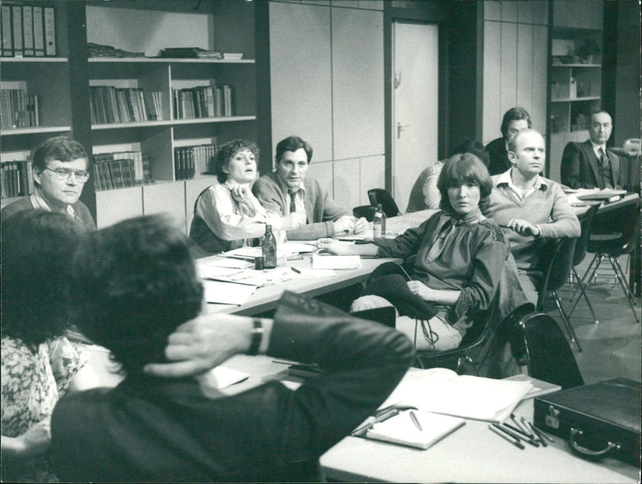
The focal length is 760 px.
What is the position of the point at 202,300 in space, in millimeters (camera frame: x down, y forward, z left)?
(91, 1183, 184)

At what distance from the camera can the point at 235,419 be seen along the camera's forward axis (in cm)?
118

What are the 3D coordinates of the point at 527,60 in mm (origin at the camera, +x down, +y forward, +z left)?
(-2306, 9680, -2627)

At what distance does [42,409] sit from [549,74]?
9.70 meters

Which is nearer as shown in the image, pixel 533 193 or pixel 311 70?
pixel 533 193

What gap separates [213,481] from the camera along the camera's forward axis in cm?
122

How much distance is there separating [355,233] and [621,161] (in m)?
3.51

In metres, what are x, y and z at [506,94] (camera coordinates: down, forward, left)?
(-1.81, 9.33, -2.28)

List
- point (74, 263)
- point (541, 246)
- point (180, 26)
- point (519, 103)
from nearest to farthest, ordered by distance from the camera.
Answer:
point (74, 263), point (541, 246), point (180, 26), point (519, 103)

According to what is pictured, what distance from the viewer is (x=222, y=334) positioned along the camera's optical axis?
1.12 meters

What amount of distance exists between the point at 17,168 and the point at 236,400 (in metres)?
4.07

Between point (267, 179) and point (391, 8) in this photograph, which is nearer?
point (267, 179)

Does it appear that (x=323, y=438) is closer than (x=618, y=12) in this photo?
Yes

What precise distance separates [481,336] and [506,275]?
0.30 metres

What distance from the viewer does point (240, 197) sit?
167 inches

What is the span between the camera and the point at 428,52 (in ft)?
27.8

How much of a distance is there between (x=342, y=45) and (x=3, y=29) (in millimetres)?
3402

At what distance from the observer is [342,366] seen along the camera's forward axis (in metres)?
1.17

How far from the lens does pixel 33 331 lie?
154 centimetres

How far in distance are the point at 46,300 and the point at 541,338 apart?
4.85ft

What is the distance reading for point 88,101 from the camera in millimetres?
4965

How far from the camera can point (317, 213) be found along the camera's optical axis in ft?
16.1

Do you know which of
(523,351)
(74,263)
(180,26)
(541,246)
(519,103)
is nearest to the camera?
(74,263)
